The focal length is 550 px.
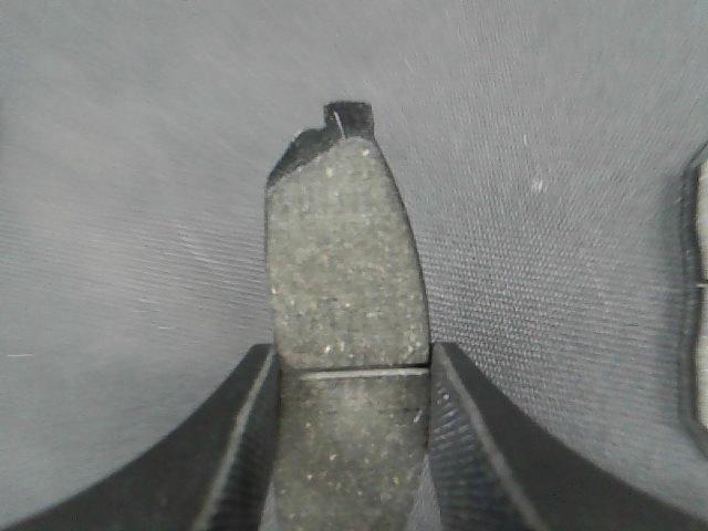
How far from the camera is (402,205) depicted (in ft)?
0.402

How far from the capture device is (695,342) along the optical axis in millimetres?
185

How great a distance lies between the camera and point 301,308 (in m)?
0.119

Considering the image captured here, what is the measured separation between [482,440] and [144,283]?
0.202 m

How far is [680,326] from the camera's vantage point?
18.8 cm

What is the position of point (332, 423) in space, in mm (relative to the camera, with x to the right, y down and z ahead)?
(-5, 38, 118)

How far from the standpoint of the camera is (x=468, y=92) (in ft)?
0.722

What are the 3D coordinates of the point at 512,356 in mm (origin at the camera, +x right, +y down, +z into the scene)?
(58, 40, 201)

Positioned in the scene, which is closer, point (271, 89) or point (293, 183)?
point (293, 183)

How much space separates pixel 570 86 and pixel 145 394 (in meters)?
0.217

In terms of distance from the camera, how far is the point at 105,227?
0.259 metres

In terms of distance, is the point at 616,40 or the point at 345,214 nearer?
the point at 345,214

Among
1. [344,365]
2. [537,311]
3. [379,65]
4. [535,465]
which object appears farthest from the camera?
[379,65]

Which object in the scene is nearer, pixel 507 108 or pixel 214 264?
pixel 507 108

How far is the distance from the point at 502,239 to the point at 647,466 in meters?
0.090

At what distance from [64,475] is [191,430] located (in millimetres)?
206

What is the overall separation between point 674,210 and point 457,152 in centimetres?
7.9

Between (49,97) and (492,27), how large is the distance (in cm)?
21.9

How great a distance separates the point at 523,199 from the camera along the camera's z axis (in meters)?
0.208

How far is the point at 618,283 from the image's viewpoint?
19.5 cm

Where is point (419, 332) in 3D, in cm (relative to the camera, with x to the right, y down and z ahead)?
(1.4, 1.8, 11.9)

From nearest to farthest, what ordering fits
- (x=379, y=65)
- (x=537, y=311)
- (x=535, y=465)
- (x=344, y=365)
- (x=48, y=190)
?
1. (x=535, y=465)
2. (x=344, y=365)
3. (x=537, y=311)
4. (x=379, y=65)
5. (x=48, y=190)

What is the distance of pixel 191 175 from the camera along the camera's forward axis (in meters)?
0.250
